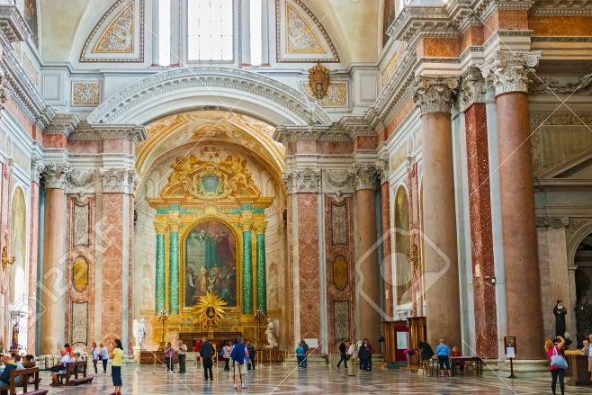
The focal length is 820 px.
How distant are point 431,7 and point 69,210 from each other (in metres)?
15.3

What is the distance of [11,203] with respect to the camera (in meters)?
22.6

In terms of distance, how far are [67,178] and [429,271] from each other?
14.1 meters

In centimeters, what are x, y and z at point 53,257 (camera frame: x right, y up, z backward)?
(-828, -205, -2726)

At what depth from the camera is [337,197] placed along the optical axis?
29.6 meters

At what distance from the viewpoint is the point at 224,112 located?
32740 mm

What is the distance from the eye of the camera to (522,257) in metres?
16.3

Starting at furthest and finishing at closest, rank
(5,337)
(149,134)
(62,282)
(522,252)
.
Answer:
(149,134)
(62,282)
(5,337)
(522,252)

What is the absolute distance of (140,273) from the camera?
38.3m

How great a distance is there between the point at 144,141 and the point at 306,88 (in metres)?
7.53

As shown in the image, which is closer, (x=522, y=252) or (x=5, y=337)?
(x=522, y=252)

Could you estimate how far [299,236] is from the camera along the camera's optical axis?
29274 mm

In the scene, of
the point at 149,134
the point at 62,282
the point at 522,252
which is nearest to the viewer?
the point at 522,252

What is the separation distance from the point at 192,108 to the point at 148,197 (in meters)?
10.0

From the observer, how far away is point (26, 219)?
24899mm

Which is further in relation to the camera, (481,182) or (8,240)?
(8,240)

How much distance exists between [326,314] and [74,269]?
897cm

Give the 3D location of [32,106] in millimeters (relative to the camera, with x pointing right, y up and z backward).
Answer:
(-8152, 2819, -24874)

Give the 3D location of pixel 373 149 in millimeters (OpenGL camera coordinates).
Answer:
(2694, 1655, -29057)

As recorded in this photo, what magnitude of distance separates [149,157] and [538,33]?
22.3m

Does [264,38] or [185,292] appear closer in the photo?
[264,38]

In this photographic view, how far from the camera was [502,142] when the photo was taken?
55.9ft

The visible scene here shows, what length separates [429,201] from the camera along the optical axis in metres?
19.5
